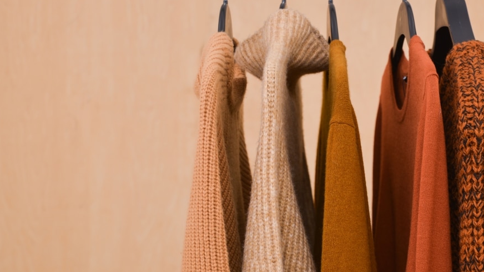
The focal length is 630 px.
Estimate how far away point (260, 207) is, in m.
0.651
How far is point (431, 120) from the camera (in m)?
0.643
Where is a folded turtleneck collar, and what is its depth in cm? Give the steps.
Pixel: (285, 46)
Opposite edges: (235, 50), (326, 43)
Size in the image = √((326 − 235)² + (50 − 43)²) = 91 px
Actual size ≈ 11.1 cm
Depth = focal length × actual size / size in the image = 630 × 11.1 / 91 = 76.8 cm
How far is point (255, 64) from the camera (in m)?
0.795
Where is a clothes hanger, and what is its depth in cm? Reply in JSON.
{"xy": [449, 20], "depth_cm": 75.2}
